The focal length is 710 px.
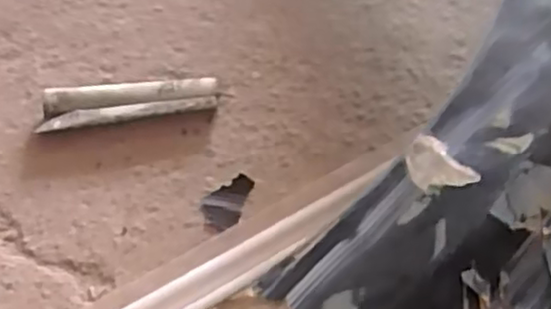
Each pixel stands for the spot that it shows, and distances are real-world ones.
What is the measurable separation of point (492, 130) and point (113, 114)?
1.046ft

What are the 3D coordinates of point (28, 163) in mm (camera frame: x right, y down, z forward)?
(-190, 8, 562)

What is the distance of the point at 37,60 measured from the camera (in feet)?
2.061

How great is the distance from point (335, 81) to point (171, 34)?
0.156 metres

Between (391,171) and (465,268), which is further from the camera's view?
(391,171)

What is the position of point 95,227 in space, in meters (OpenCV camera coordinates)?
(-0.132, 0.054, 0.529)

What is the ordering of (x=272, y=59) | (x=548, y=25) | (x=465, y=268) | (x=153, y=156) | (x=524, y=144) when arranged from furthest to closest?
(x=272, y=59) > (x=153, y=156) > (x=548, y=25) > (x=524, y=144) > (x=465, y=268)

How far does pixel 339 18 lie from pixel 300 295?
371 millimetres

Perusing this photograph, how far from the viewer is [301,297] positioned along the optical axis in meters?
0.334

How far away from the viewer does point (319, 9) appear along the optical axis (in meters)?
0.656

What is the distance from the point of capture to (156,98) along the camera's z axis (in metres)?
0.589

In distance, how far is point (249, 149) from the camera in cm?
57.2

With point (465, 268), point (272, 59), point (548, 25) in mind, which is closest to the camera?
point (465, 268)

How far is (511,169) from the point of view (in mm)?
363

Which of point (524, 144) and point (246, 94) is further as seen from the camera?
point (246, 94)

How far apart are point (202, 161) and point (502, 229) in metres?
0.279

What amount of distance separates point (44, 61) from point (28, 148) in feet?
0.317

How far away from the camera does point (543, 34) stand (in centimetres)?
41.8

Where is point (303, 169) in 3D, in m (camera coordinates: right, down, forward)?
(0.022, 0.012, 0.561)

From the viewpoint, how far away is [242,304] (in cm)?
33.4

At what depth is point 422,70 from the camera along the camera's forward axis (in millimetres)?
612

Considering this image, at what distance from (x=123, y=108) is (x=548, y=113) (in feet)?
1.097

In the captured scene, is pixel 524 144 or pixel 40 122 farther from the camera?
pixel 40 122
